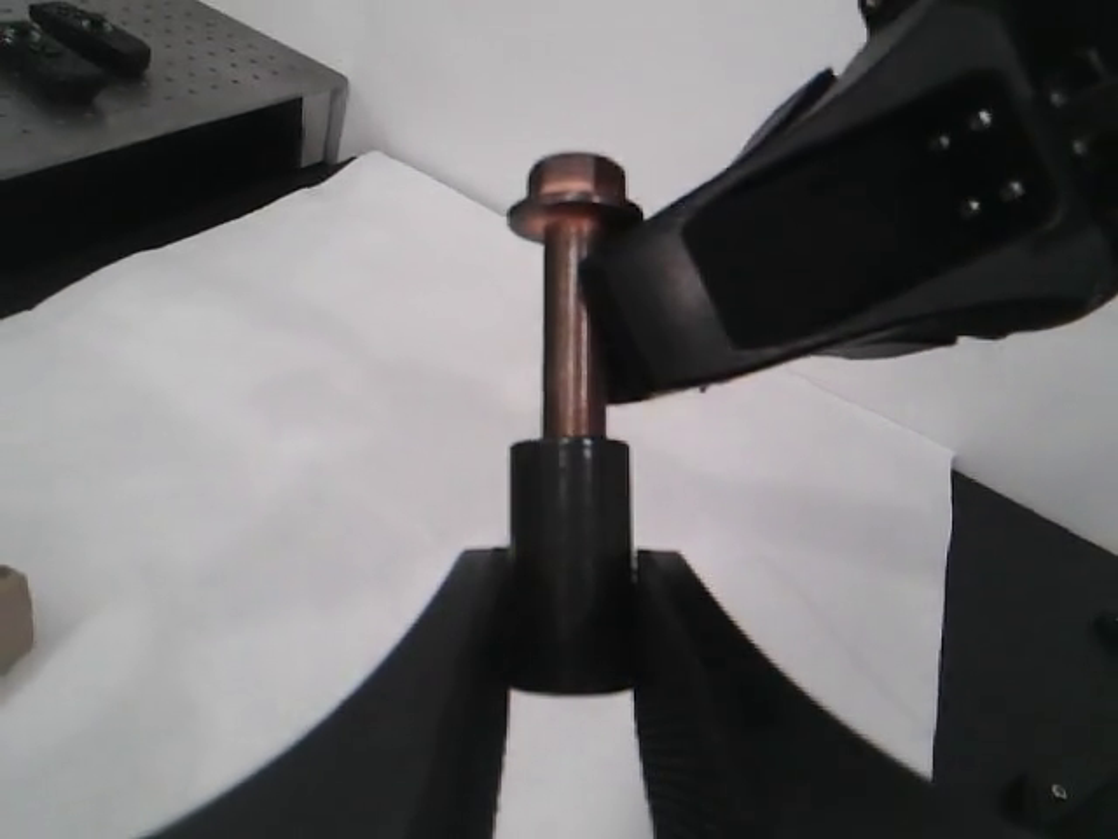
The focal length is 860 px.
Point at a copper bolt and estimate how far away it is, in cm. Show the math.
Position in the image: (577, 201)
Edge pixels: (574, 154), (574, 436)
Span in the image = 436 − 154 = 282 px
Actual span ≈ 4.2 cm
Distance = focal length × actual span ÷ span in the image = 860 × 4.2 ÷ 282 = 12.8 cm
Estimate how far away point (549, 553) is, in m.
0.11
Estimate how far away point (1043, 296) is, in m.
0.12
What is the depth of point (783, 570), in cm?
54.2
